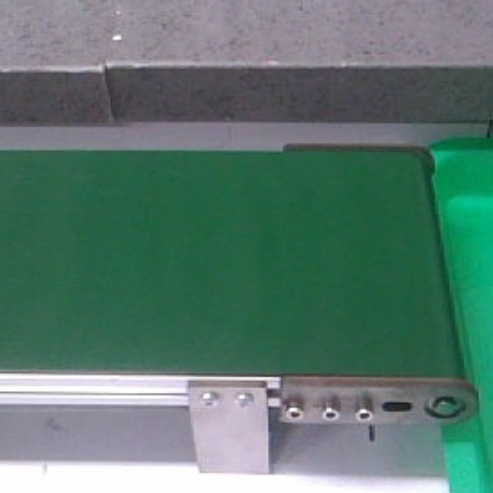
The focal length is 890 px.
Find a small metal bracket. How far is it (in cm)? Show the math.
Position in the image: (227, 408)
Edges: (193, 427), (269, 427)
Apparent size = 269 - 193 = 76 px
Real size: about 3.3 cm
Distance from the camera = focal length * real size / apparent size = 890 * 3.3 / 76 = 38.6 cm
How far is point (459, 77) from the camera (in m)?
0.500
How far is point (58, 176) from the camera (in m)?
0.468
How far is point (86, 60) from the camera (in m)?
0.509
